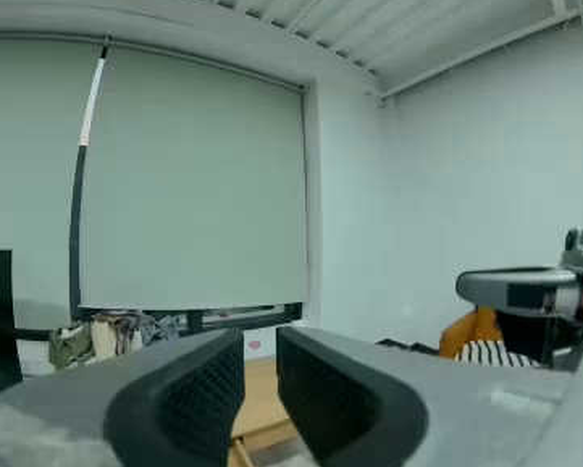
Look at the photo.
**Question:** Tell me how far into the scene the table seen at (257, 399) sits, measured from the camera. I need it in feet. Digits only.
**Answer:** 3.1

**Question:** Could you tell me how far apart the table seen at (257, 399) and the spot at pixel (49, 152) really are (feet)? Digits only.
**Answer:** 5.9

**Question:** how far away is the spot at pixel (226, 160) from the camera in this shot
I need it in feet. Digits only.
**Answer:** 5.5

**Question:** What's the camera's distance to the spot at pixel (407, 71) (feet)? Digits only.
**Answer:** 6.7

